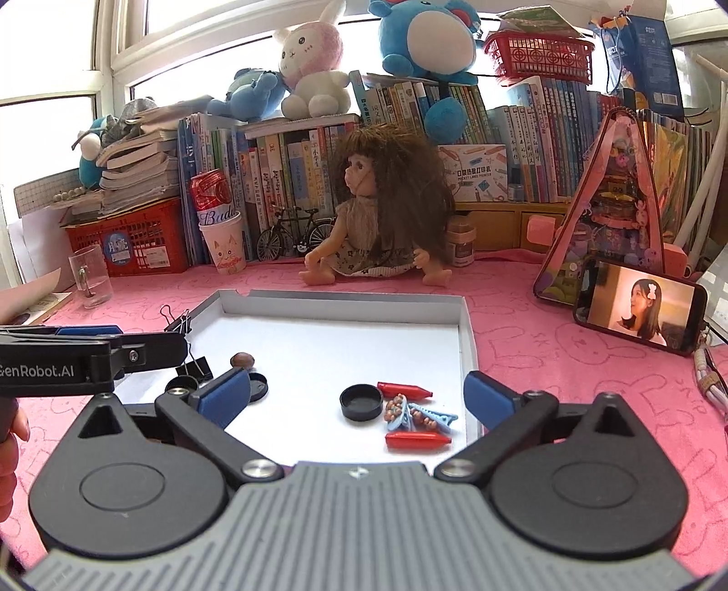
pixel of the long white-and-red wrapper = Not found.
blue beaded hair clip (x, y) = (419, 416)
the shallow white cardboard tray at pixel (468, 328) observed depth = 12 inches.
